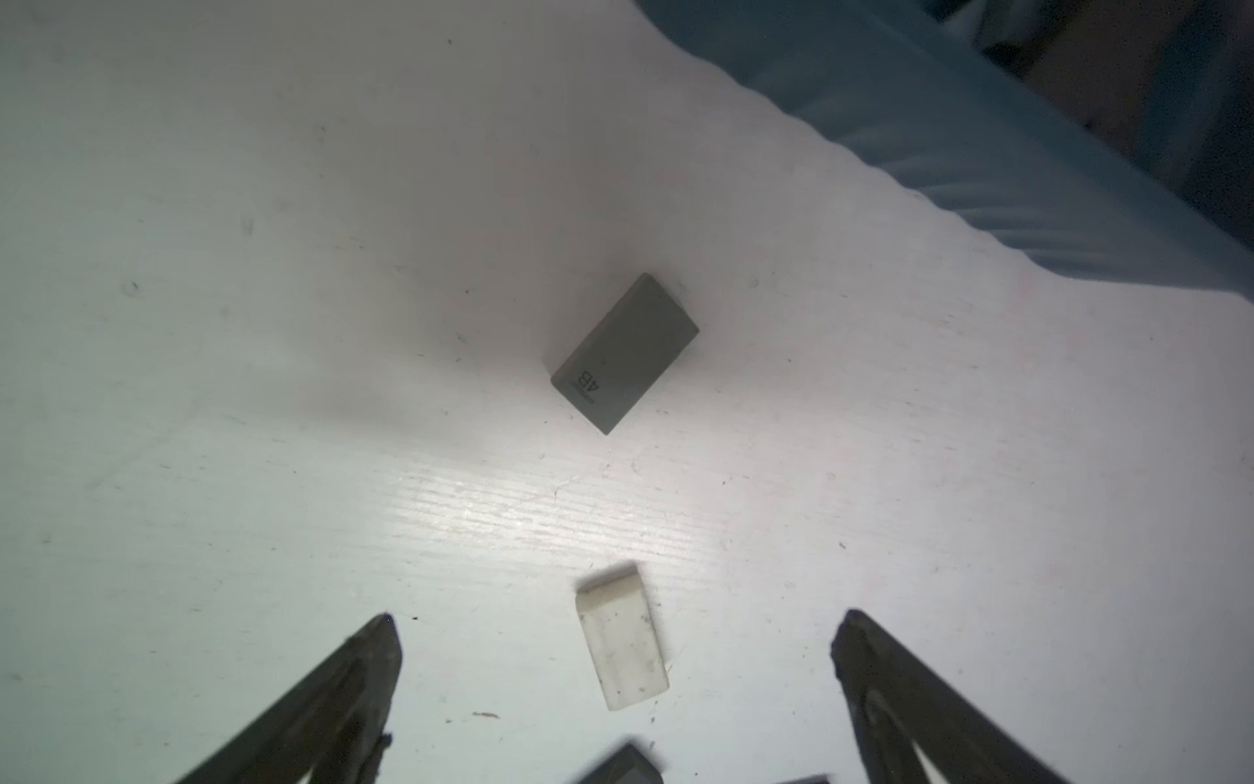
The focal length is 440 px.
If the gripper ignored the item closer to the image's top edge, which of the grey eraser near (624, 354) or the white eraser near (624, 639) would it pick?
the white eraser
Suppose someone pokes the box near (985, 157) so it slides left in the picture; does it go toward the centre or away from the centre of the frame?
toward the centre
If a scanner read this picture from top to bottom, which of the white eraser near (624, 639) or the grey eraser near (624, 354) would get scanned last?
the white eraser
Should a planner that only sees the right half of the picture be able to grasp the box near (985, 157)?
yes
